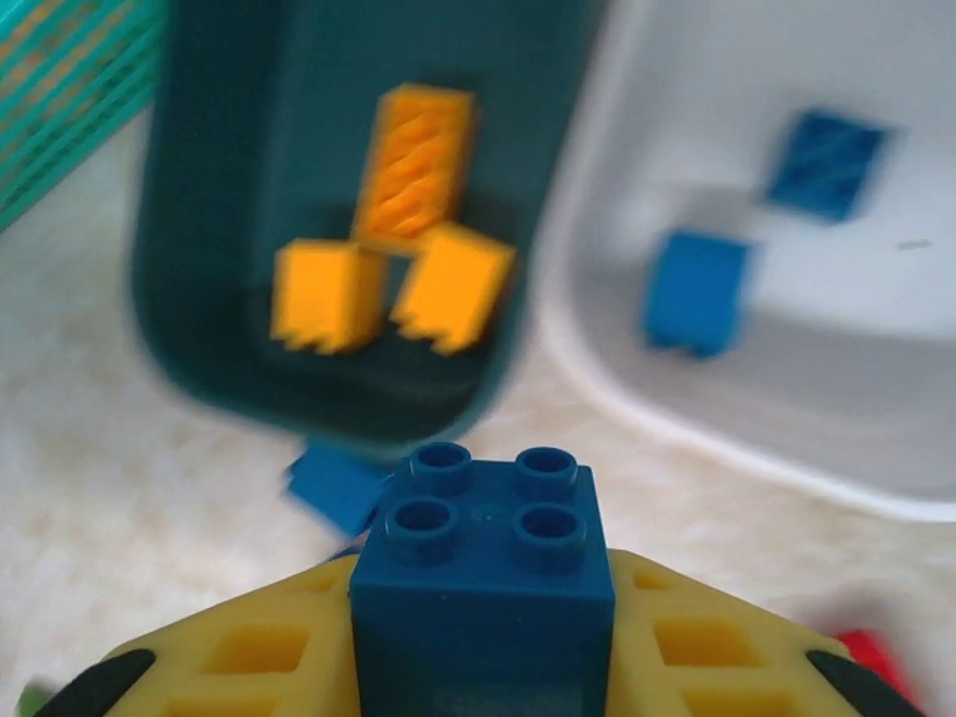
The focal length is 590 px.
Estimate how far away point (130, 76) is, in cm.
27.7
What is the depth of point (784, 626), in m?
0.067
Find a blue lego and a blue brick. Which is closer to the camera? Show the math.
Blue lego: pixel (483, 589), depth ≈ 6.8 cm
Blue brick: pixel (692, 306), depth ≈ 20.6 cm
Compare the depths: 6.8 < 20.6
Closer to the camera: blue lego
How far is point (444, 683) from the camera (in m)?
0.073
